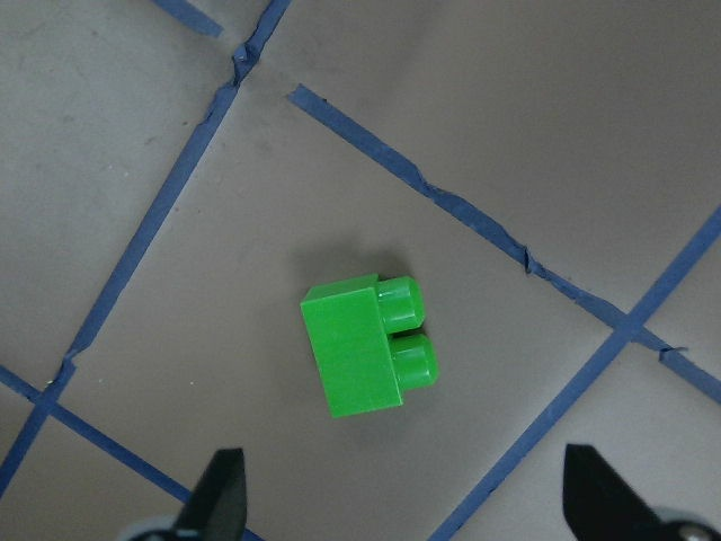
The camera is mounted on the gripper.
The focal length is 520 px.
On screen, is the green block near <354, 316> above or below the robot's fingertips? above
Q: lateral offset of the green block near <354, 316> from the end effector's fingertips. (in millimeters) left 16 mm
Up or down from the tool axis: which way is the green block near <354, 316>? up
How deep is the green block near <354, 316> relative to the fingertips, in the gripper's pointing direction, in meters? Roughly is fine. 0.10 m
